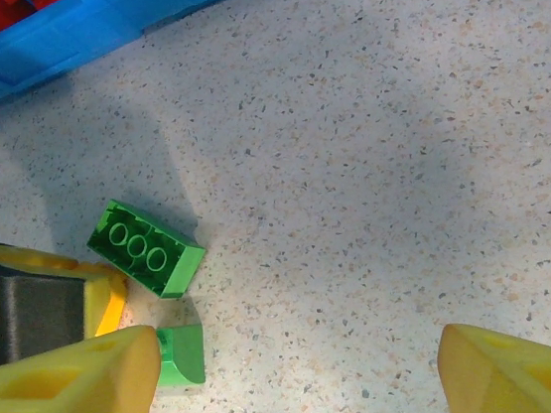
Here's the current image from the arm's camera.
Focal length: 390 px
In this picture, how far from the camera is pixel (232, 12)?

It's 26 cm away.

how far pixel (363, 325) from pixel (59, 66)

Approximately 26 cm.

What's the z-distance of pixel (59, 66) from the camera?

27 cm from the camera.

Does pixel (363, 325) appear deeper in the image than pixel (206, 28)? (Y/N)

N

Can you tell if pixel (33, 162) is closer to the camera than pixel (138, 13)? (Y/N)

N

what is distance of pixel (296, 252) to the camera

Maybe 21 cm.

Kindly provide the distance between pixel (33, 162) and pixel (206, 28).

Close to 17 cm.

